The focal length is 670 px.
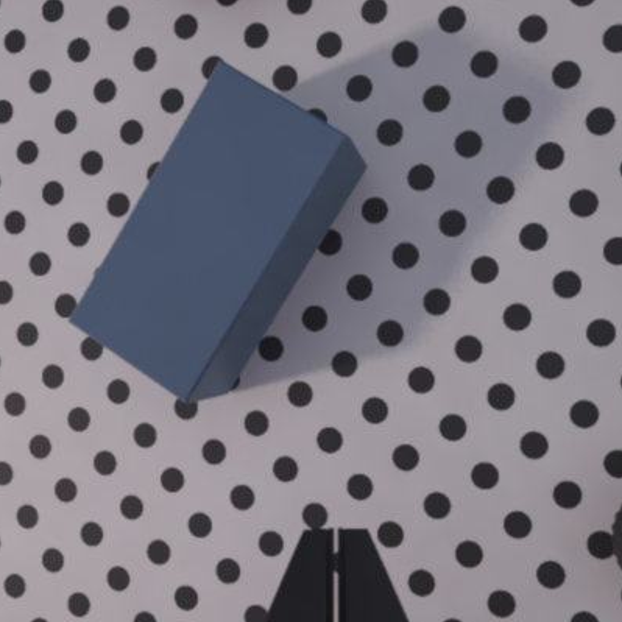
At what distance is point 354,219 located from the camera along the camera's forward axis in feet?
0.702

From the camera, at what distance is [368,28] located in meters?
0.215

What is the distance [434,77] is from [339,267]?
0.066 meters

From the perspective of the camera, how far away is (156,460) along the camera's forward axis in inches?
8.92

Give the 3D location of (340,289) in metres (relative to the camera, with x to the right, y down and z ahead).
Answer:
(0.010, -0.007, 0.214)

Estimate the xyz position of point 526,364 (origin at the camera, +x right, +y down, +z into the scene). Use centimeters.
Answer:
(6.5, 1.6, 20.0)

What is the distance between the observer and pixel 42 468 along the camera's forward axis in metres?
0.236

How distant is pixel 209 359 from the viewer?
18.7 centimetres

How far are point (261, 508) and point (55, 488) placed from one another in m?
0.074

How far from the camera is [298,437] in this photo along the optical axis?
216mm

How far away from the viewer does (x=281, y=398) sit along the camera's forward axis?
21.7cm

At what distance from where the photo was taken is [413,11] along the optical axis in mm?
212
